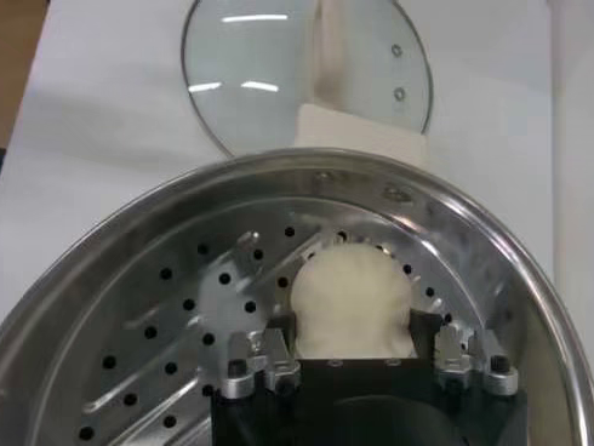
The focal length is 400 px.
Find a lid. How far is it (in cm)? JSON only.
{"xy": [278, 55], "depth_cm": 44.2}
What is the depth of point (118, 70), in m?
0.394
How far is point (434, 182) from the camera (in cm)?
21.1
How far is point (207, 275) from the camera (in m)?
0.242
